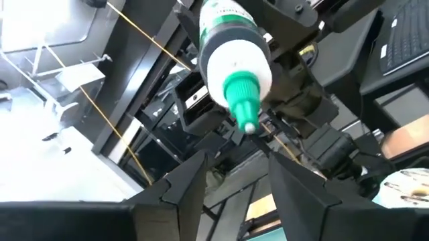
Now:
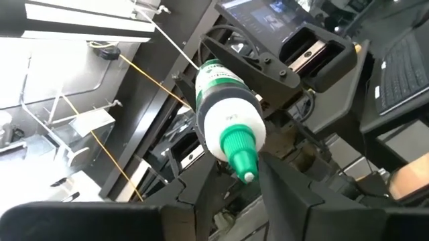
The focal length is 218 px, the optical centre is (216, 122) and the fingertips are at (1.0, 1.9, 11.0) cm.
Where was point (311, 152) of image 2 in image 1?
[317, 94]
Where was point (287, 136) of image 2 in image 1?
[295, 79]
